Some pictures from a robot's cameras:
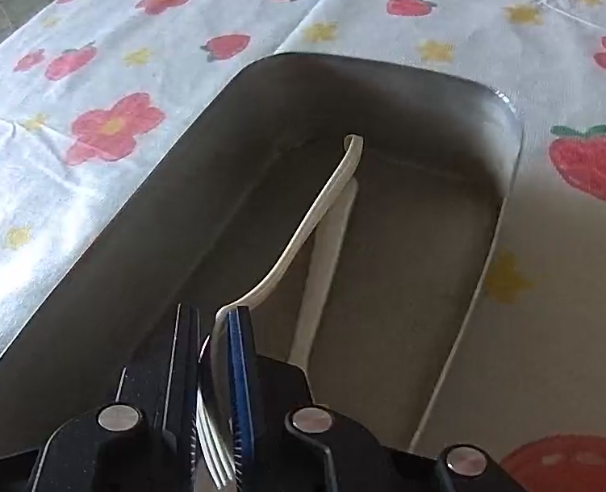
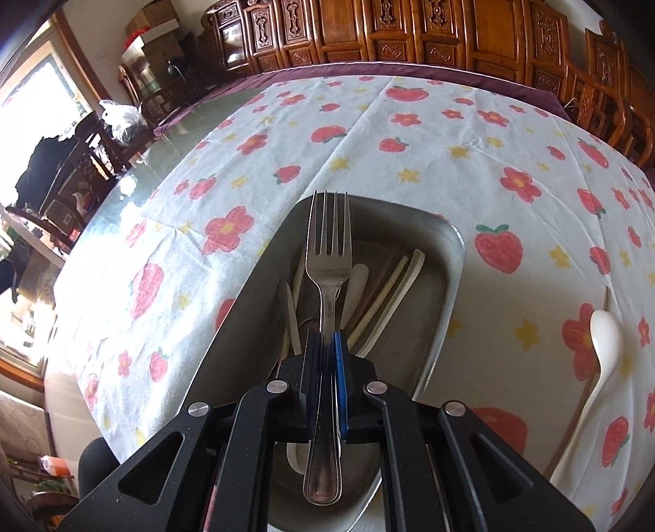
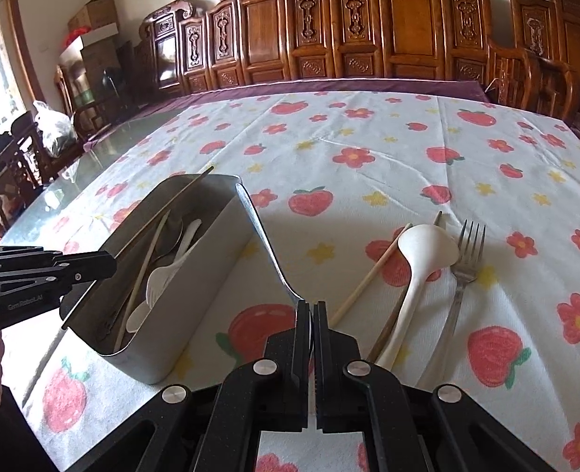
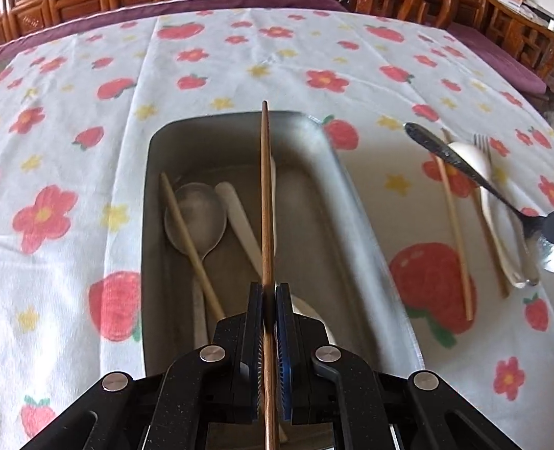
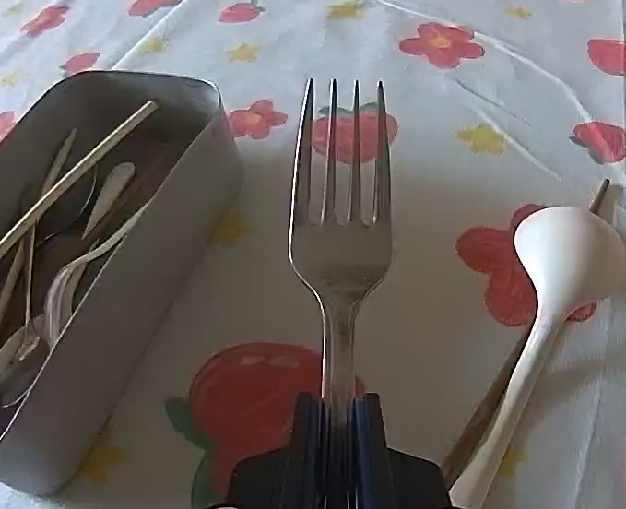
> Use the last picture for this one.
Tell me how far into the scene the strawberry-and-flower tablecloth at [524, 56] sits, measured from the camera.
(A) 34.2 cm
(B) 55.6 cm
A
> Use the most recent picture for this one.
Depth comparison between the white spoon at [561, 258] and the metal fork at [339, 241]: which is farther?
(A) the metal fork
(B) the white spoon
B
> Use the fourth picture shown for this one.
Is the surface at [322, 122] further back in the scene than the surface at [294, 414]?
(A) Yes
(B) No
A
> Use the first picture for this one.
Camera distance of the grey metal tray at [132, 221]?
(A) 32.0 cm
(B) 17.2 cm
B
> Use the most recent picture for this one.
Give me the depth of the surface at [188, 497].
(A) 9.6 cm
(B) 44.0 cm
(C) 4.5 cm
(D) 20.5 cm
D
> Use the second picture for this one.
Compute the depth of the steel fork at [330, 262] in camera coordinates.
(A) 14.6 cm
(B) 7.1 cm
A
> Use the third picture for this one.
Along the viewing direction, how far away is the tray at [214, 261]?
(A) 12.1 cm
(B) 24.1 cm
B
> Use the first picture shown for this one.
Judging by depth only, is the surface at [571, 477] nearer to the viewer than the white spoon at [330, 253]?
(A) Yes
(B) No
A
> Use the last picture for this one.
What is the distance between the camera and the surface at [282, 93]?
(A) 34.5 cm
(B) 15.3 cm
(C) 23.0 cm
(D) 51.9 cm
A
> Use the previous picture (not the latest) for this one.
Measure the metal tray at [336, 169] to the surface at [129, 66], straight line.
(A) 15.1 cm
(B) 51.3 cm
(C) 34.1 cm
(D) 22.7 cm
C
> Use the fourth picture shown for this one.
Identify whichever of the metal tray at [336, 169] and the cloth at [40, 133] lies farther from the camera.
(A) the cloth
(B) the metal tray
A
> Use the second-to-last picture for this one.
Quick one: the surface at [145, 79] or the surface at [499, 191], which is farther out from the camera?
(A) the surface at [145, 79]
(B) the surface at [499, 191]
A
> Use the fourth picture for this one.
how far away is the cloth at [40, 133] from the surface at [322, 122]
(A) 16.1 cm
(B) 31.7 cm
B
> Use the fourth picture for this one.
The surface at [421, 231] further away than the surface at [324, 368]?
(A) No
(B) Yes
B
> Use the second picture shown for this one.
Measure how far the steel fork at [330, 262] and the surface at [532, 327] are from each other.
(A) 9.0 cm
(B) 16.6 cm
B
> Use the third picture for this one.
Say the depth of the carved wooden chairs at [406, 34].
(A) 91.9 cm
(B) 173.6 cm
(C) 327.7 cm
A
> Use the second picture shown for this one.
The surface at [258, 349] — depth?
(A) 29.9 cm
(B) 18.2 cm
B
